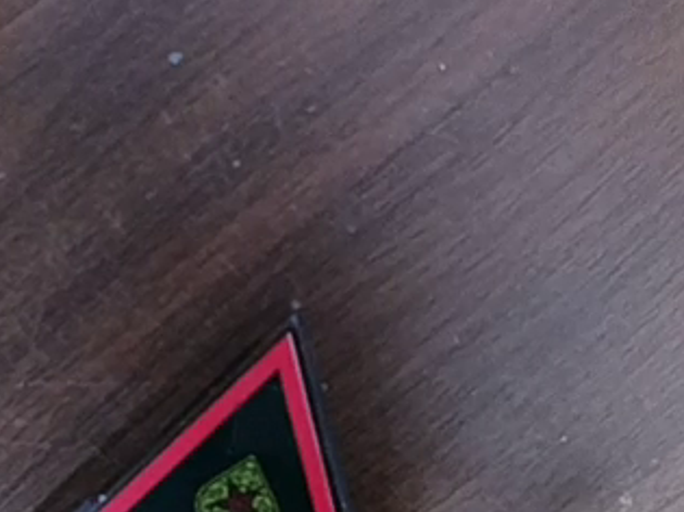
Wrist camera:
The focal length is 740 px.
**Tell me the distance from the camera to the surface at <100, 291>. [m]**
0.110

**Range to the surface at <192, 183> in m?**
0.111

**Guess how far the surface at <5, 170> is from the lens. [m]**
0.110

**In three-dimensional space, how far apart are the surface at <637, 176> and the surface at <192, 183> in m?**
0.071

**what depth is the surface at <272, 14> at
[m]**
0.112

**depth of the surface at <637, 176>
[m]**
0.115

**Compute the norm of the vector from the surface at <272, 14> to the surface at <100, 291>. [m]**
0.051

